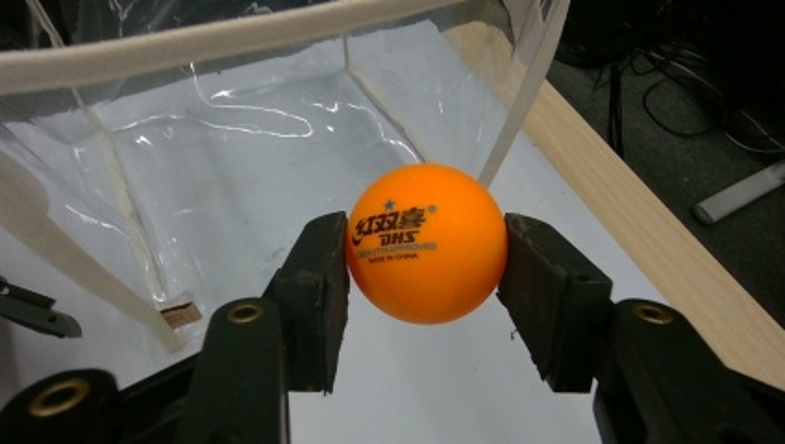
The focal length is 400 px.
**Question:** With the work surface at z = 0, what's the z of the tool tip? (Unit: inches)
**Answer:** The tool tip's height over the work surface is 7.5 inches.

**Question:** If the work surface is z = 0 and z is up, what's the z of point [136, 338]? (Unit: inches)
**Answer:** Relative to the work surface, the height of point [136, 338] is 0.0 inches.

